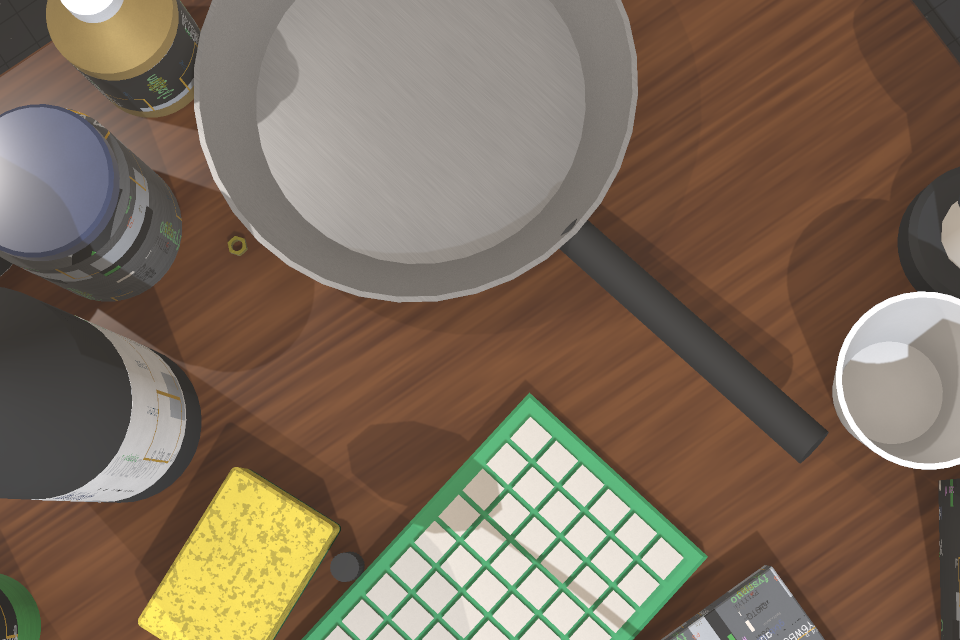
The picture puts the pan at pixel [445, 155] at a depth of thirty-six inches.
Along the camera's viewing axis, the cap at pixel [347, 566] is thirty-four inches out.
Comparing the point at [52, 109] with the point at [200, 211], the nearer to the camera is the point at [52, 109].
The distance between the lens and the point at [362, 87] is thirty-six inches.
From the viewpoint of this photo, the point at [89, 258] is thirty-one inches away.
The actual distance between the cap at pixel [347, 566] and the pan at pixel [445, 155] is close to nine inches.
